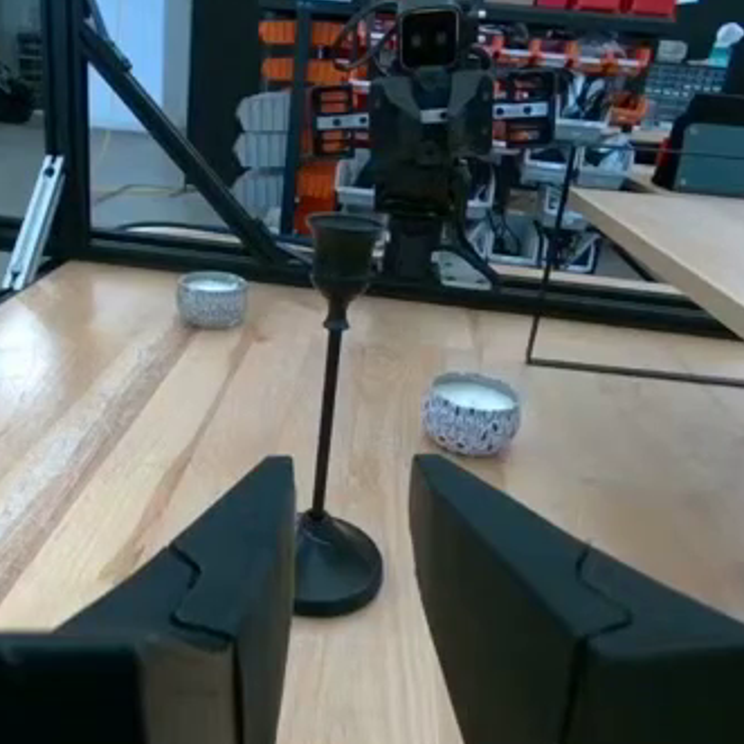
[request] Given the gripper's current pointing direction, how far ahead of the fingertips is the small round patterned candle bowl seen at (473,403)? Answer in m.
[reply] 0.317 m.
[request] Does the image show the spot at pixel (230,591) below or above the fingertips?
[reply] Below.
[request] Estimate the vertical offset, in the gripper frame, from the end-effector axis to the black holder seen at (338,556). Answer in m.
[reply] Down 0.153 m.
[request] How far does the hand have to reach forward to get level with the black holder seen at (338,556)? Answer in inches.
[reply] 7.6 in.
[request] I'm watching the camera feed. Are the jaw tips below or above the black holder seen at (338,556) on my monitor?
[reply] Above.
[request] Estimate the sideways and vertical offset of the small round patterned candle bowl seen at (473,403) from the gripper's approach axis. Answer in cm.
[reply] Right 10.8 cm, down 12.8 cm.
